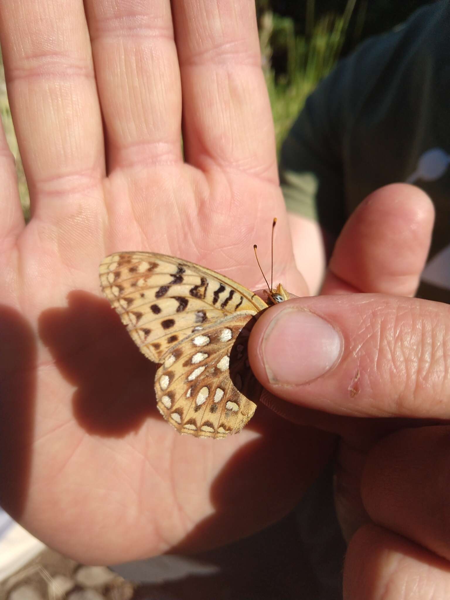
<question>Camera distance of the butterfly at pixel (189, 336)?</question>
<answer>3.9 in</answer>
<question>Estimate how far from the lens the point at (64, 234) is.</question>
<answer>4.6 in</answer>
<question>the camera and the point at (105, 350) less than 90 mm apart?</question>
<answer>no</answer>
